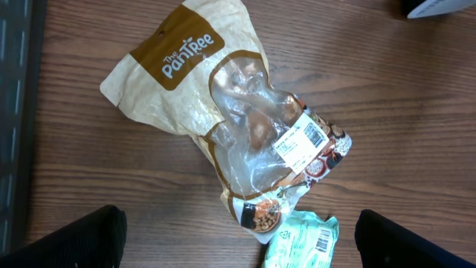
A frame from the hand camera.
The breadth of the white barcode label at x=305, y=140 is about 2 inches.
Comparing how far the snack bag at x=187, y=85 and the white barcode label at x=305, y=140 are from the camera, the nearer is the snack bag.
